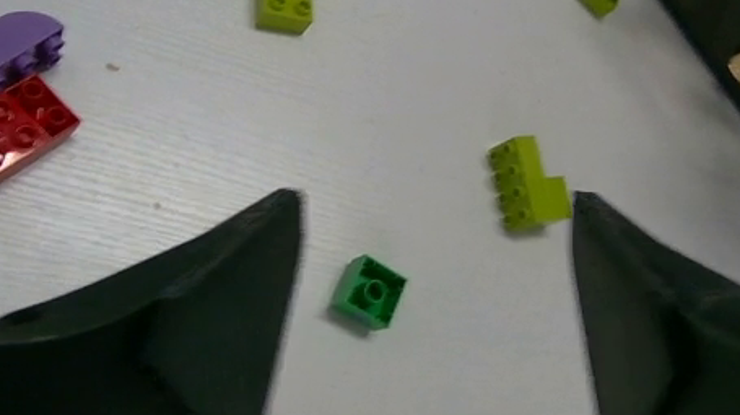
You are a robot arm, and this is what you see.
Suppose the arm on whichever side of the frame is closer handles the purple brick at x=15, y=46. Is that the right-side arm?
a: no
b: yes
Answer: a
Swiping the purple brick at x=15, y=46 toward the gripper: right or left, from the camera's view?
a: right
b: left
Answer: a
